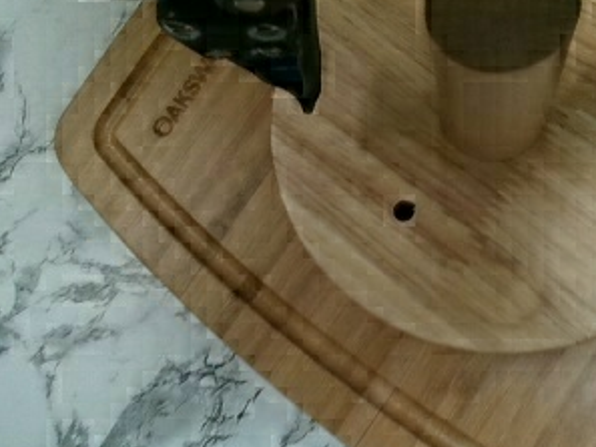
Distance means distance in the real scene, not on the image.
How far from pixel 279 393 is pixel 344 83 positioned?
0.376ft

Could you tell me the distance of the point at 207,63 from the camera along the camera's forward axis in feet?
0.793

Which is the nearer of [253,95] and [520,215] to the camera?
[520,215]

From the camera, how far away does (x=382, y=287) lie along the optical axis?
0.185m

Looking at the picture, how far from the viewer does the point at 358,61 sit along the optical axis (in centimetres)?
19.9

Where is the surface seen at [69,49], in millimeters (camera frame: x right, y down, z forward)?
(-101, -77, 285)

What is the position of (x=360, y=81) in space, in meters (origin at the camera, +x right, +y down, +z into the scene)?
(0.020, -0.046, 0.197)

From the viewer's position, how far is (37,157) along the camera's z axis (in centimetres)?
28.0

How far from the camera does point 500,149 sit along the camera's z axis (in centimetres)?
17.0

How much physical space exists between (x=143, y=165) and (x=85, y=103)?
0.038m

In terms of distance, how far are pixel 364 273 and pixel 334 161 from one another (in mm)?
37

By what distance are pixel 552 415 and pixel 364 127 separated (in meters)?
0.108

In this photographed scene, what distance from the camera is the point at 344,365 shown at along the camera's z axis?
0.208m

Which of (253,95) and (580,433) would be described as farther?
(253,95)

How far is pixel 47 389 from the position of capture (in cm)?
25.9

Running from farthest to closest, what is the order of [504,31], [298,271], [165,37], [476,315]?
[165,37], [298,271], [476,315], [504,31]

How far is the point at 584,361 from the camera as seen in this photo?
0.188 m

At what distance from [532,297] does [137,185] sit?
149 mm

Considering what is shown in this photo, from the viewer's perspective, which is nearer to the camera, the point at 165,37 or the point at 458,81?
the point at 458,81

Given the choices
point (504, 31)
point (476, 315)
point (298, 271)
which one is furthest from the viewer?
point (298, 271)

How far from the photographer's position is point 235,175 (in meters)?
0.231

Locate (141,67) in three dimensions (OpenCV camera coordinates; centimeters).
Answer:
(-6.1, -6.1, 24.9)

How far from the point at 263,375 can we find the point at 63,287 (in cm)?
10.1
